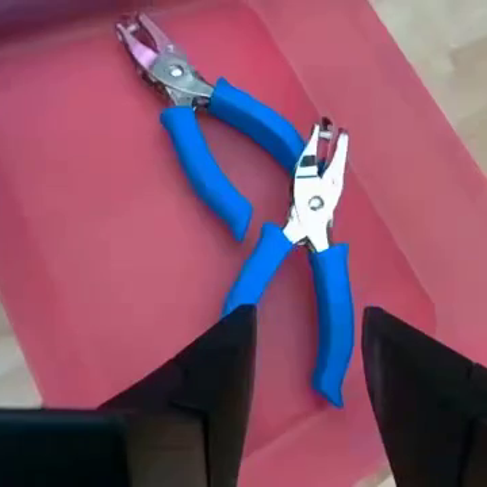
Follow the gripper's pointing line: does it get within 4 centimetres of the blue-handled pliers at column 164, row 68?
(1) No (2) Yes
(1) No
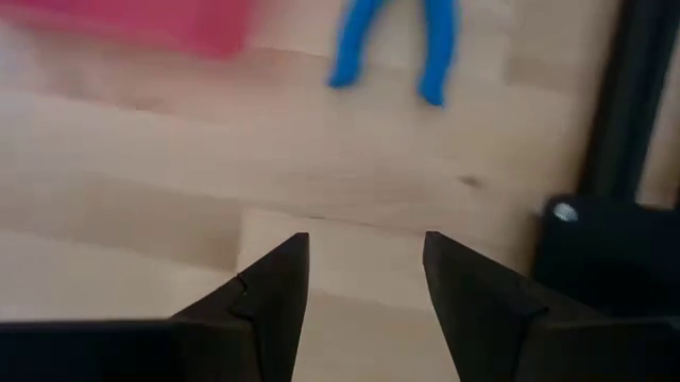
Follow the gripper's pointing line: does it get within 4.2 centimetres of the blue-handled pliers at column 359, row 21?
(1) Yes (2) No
(2) No
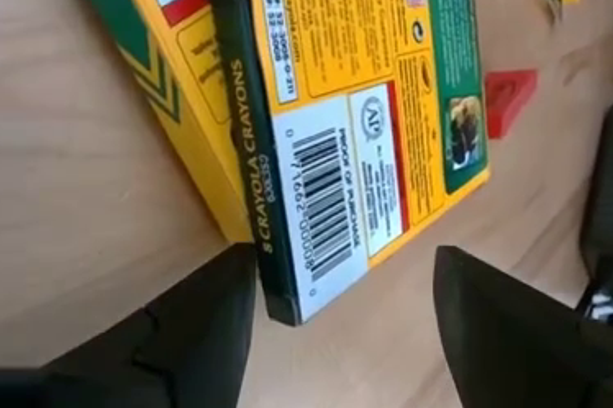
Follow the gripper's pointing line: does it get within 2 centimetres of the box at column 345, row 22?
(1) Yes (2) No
(2) No
